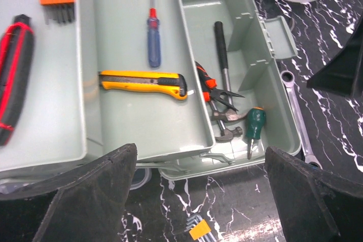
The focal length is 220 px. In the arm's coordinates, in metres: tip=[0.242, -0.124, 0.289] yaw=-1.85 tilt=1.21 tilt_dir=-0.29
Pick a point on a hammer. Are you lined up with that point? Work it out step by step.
Hammer: at (222, 66)
Spot straight below the gripper: (196, 175)
Error right in the picture ~ 0.054 m
Error up in the picture ~ 0.235 m
Picture right, in the arm's axes = (cos(yaw), sin(yaw)) = (cos(-1.85), sin(-1.85)) = (-0.276, -0.961)
Picture up, in the arm's axes = (-sin(yaw), cos(yaw)) = (0.961, -0.276)
Move = error right * picture right + error up * picture up = 0.054 * (-0.276, -0.961) + 0.235 * (0.961, -0.276) = (0.211, -0.117) m
Target = tip + move = (0.242, -0.124) + (0.211, -0.117) = (0.453, -0.241) m
Distance to move = sqrt(0.211**2 + (-0.117)**2) = 0.241 m
Lined up (within 0.02 m)? 0.241 >= 0.02, so no
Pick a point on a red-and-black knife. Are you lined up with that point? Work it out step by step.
Red-and-black knife: at (10, 76)
Spot straight below the gripper: (196, 175)
Error right in the picture ~ -0.207 m
Error up in the picture ~ 0.094 m
Picture right, in the arm's axes = (cos(yaw), sin(yaw)) = (cos(-1.85), sin(-1.85)) = (-0.276, -0.961)
Picture up, in the arm's axes = (-sin(yaw), cos(yaw)) = (0.961, -0.276)
Move = error right * picture right + error up * picture up = -0.207 * (-0.276, -0.961) + 0.094 * (0.961, -0.276) = (0.147, 0.173) m
Target = tip + move = (0.242, -0.124) + (0.147, 0.173) = (0.389, 0.049) m
Distance to move = sqrt(0.147**2 + 0.173**2) = 0.227 m
Lined up (within 0.02 m)? 0.227 >= 0.02, so no
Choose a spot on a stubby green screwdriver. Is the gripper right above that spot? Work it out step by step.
Stubby green screwdriver: at (255, 122)
Spot straight below the gripper: (196, 175)
Error right in the picture ~ 0.110 m
Error up in the picture ~ 0.104 m
Picture right, in the arm's axes = (cos(yaw), sin(yaw)) = (cos(-1.85), sin(-1.85)) = (-0.276, -0.961)
Picture up, in the arm's axes = (-sin(yaw), cos(yaw)) = (0.961, -0.276)
Move = error right * picture right + error up * picture up = 0.110 * (-0.276, -0.961) + 0.104 * (0.961, -0.276) = (0.070, -0.134) m
Target = tip + move = (0.242, -0.124) + (0.070, -0.134) = (0.312, -0.258) m
Distance to move = sqrt(0.070**2 + (-0.134)**2) = 0.151 m
Lined up (within 0.02 m)? 0.151 >= 0.02, so no
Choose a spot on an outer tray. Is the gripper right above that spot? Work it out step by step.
Outer tray: at (48, 112)
Spot straight below the gripper: (196, 175)
Error right in the picture ~ -0.167 m
Error up in the picture ~ 0.058 m
Picture right, in the arm's axes = (cos(yaw), sin(yaw)) = (cos(-1.85), sin(-1.85)) = (-0.276, -0.961)
Picture up, in the arm's axes = (-sin(yaw), cos(yaw)) = (0.961, -0.276)
Move = error right * picture right + error up * picture up = -0.167 * (-0.276, -0.961) + 0.058 * (0.961, -0.276) = (0.102, 0.144) m
Target = tip + move = (0.242, -0.124) + (0.102, 0.144) = (0.344, 0.020) m
Distance to move = sqrt(0.102**2 + 0.144**2) = 0.176 m
Lined up (within 0.02 m)? 0.176 >= 0.02, so no
